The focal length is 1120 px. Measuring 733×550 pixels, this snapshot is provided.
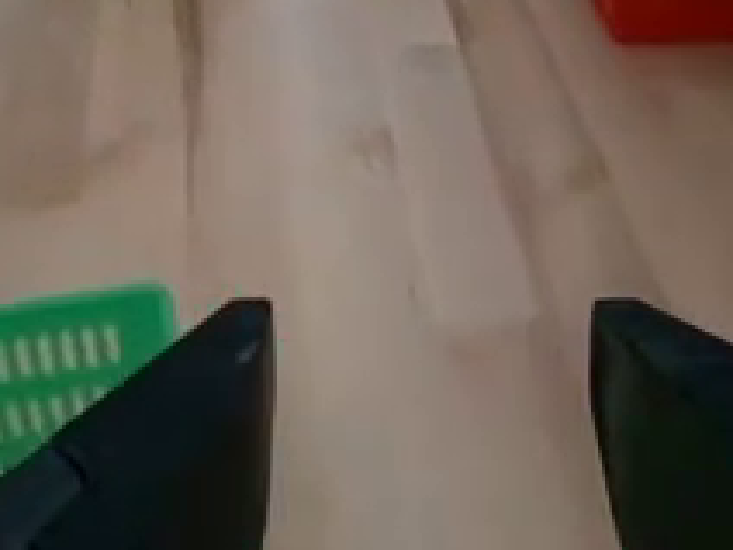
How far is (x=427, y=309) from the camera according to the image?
0.436 meters

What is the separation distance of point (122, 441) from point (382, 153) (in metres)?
0.435

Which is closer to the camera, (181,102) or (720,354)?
(720,354)

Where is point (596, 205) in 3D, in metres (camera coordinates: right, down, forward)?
(0.098, -0.031, 0.482)

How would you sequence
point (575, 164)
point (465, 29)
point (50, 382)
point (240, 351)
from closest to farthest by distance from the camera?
point (240, 351), point (50, 382), point (575, 164), point (465, 29)

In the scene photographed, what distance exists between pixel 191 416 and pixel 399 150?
1.417 ft

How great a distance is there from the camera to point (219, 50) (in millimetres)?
559

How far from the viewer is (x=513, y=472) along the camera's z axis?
1.256 feet

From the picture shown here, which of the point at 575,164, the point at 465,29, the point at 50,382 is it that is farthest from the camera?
the point at 465,29

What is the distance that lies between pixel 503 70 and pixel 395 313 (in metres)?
0.175

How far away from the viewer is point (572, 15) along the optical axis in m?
0.591

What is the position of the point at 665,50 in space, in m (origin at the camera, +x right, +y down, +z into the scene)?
(0.153, -0.116, 0.568)

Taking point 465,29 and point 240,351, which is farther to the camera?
point 465,29

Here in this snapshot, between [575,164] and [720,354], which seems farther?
[575,164]

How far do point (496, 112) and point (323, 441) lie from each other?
20.6cm

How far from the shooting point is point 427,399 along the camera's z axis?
40.4 centimetres

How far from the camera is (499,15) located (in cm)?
58.9

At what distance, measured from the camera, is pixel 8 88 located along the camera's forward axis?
53.2cm

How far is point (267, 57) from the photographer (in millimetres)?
557

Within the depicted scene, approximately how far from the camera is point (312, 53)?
55.8cm

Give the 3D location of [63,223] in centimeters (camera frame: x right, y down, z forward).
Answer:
(-12.6, -2.2, 46.5)

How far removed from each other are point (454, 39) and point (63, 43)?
0.200 meters

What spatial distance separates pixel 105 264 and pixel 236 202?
2.46 inches
